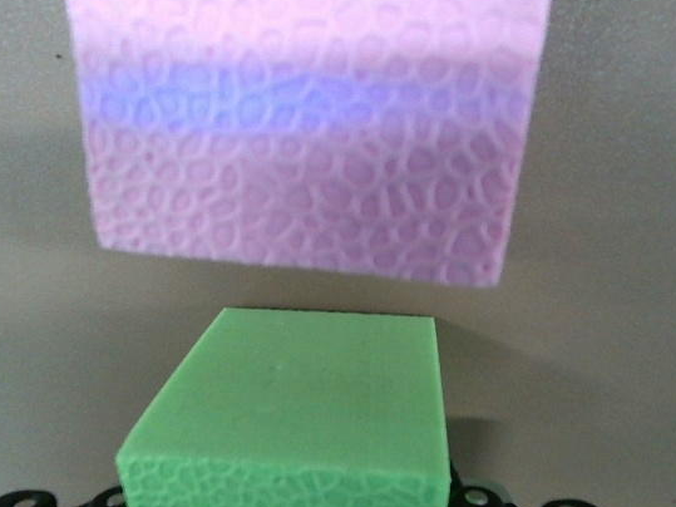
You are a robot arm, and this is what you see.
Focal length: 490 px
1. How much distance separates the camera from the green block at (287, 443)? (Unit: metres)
0.086m.
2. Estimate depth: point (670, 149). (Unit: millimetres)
111mm.
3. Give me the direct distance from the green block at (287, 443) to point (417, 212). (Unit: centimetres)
4.9cm.
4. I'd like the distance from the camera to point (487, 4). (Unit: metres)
0.083m.
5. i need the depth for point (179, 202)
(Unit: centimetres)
9.9cm.
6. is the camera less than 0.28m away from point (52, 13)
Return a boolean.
True
